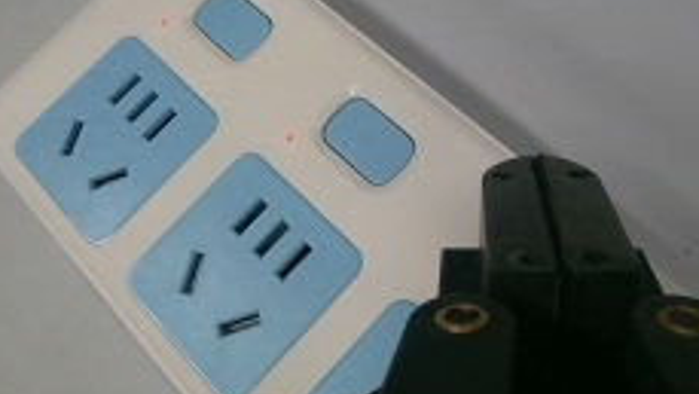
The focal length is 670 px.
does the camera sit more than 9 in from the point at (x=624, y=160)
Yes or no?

No

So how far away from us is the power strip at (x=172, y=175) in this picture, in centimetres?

Approximately 13.6 cm.

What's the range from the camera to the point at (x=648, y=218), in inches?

Roughly 5.2 in from the viewpoint.

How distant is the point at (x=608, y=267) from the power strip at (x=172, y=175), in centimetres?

I'd say 9.1 cm.

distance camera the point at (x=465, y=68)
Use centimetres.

Looks like 15.4 cm.

